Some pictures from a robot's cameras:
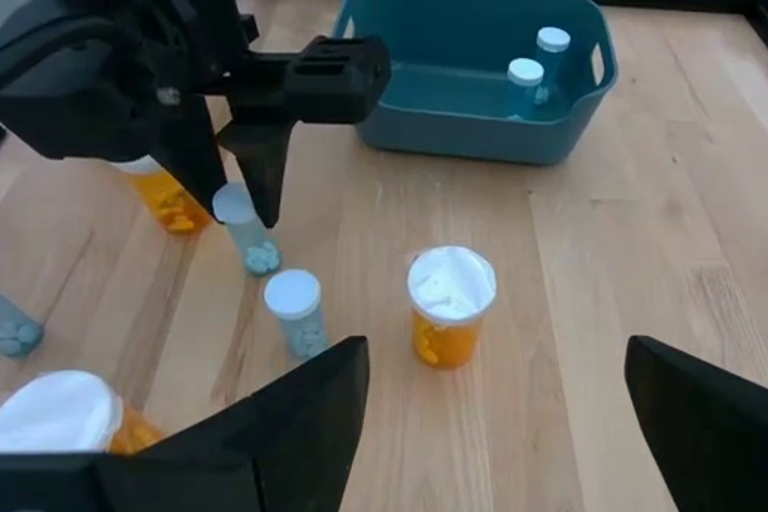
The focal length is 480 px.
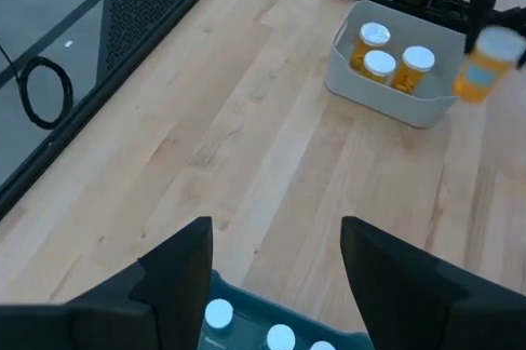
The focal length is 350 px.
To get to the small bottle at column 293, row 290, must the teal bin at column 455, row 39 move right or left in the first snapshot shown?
left

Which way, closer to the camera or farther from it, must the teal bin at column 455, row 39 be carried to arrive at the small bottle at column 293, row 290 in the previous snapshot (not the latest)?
closer

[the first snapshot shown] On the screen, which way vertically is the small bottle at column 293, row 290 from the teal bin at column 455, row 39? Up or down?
down

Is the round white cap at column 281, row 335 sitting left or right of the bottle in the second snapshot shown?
left

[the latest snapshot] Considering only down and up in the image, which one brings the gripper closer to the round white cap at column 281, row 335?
down

